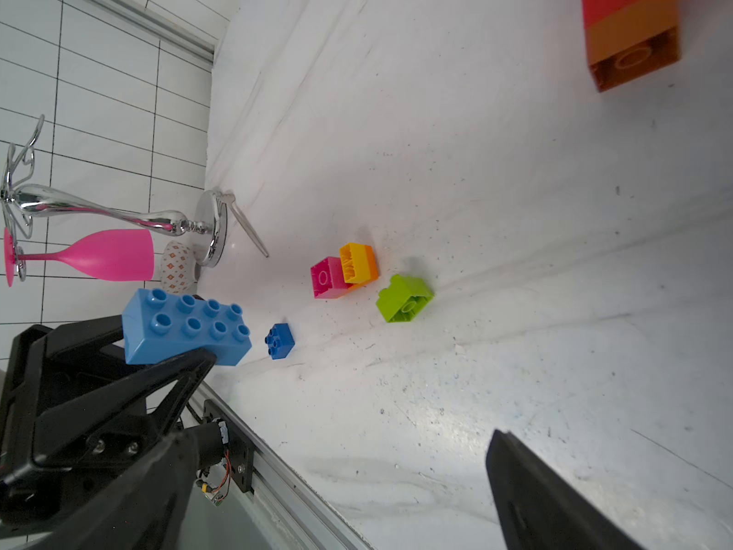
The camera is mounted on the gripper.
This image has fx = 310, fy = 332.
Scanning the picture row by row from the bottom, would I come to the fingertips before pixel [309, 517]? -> No
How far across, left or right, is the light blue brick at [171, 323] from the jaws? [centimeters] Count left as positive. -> +8.9
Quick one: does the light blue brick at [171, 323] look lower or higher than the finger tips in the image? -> Higher
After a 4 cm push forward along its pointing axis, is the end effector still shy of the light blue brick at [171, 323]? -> Yes
